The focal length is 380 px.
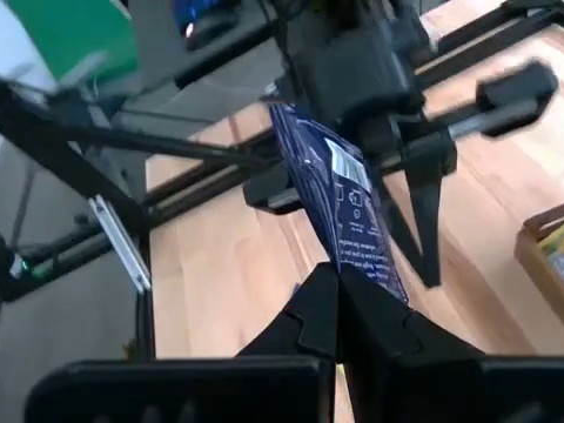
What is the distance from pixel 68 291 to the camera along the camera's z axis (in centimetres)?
187.1

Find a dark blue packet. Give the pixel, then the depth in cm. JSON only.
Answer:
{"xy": [340, 201], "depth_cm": 11.6}

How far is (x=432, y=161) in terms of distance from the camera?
0.203 m

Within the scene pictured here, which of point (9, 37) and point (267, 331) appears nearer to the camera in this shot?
point (267, 331)

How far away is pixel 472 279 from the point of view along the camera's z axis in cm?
39.7

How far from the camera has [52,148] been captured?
493 mm

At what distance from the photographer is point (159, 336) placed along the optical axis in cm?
51.9

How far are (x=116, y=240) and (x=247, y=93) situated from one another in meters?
0.377

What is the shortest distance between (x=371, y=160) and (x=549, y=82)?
95 millimetres

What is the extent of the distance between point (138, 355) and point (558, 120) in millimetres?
621

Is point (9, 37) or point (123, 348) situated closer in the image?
point (123, 348)

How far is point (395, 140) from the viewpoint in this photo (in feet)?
0.664

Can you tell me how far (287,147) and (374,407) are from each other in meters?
0.071

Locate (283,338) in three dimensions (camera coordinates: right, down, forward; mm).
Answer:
(0, 21, 64)

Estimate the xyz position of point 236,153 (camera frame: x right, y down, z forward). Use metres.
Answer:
(-0.067, -0.087, 0.577)

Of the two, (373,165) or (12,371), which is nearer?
(373,165)

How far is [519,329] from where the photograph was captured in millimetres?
353

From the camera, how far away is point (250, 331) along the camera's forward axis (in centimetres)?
46.9
